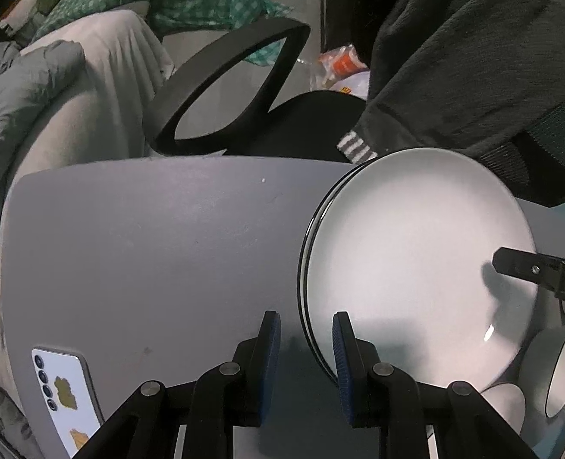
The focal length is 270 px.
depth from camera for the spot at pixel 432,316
5.8 in
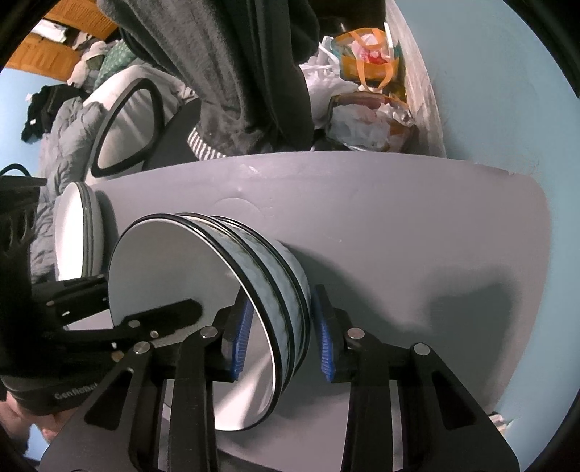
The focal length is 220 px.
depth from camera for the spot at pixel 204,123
16.9 in
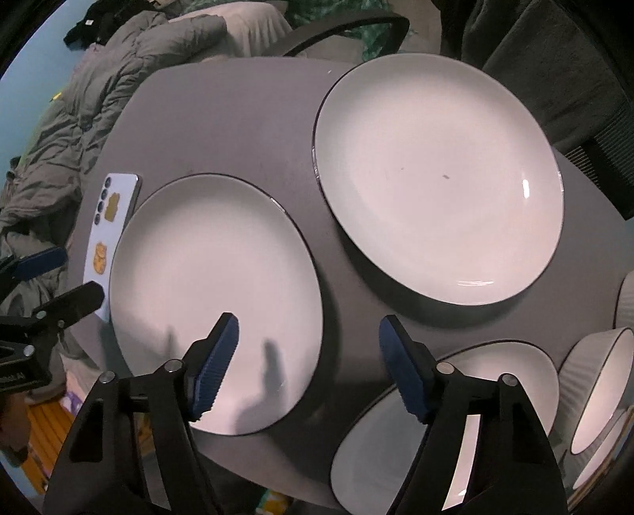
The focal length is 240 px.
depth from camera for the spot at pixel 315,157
4.6 in
